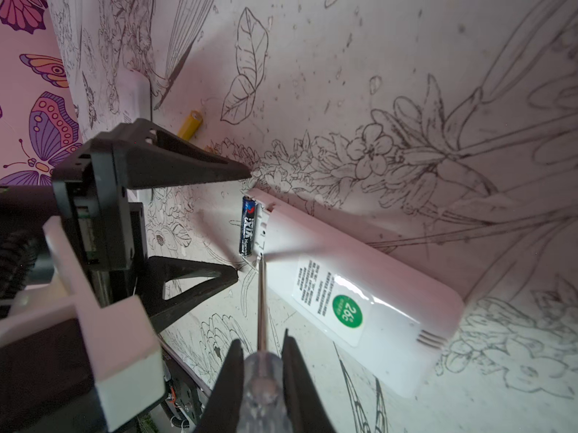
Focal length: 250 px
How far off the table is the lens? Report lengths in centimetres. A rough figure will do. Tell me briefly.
The camera is at 12 centimeters.
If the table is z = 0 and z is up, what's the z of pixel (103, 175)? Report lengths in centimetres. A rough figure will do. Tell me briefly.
It's 9 centimeters up.
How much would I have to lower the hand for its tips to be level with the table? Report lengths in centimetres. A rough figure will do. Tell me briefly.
I'd estimate 7 centimeters.
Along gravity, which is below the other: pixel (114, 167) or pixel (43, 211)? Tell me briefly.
Pixel (114, 167) is lower.
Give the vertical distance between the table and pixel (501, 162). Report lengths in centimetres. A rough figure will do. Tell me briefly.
It's 0 centimeters up.
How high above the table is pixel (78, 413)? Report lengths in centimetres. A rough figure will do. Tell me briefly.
It's 12 centimeters up.
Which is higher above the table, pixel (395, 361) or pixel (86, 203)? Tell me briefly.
Pixel (86, 203) is higher.
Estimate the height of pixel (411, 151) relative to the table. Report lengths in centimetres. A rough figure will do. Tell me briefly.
Its height is 0 centimeters.
